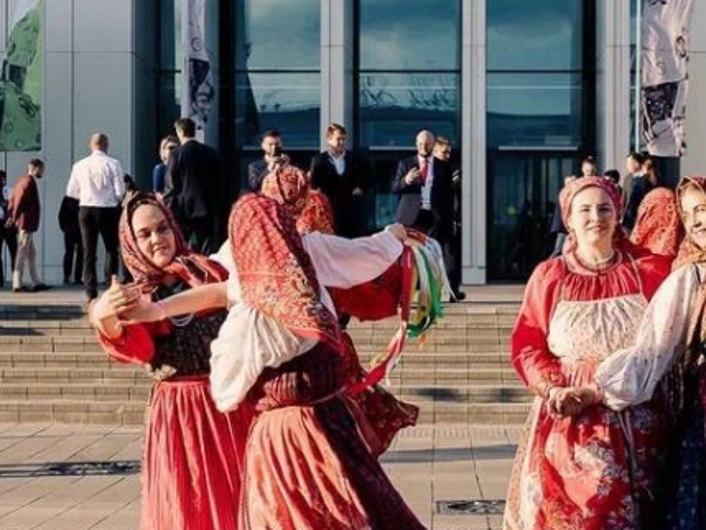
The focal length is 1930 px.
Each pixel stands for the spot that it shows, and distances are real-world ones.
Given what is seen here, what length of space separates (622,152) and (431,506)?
15.7m

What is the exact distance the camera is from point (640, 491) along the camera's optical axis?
6503mm

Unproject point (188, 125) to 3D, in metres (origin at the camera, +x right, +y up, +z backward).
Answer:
(-1.47, 1.24, -17.31)

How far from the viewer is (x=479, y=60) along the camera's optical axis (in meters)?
25.7

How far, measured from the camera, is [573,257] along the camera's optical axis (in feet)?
22.4

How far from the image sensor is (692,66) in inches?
1020

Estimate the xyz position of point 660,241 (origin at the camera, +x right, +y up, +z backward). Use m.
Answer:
(1.11, 0.09, -6.94)

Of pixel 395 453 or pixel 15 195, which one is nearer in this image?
pixel 395 453

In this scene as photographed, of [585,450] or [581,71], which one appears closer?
[585,450]

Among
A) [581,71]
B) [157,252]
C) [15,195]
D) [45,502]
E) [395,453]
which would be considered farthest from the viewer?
[581,71]

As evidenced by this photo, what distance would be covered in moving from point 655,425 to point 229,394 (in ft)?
5.01

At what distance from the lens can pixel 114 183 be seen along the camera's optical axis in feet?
61.6

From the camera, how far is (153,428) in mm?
6353

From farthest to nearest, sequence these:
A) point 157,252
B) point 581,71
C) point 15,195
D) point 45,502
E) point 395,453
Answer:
point 581,71 → point 15,195 → point 395,453 → point 45,502 → point 157,252

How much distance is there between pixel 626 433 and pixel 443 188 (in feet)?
37.6

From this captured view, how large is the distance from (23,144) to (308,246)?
18.6m

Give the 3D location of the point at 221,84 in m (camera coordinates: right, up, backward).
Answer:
(-1.94, 2.66, -28.59)

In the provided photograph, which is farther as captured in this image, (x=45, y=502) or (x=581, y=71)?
(x=581, y=71)

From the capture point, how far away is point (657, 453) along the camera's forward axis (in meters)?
6.55

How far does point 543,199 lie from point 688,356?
21227mm

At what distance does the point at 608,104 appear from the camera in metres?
25.7

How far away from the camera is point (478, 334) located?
17681 millimetres

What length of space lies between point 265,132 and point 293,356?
22.2 m
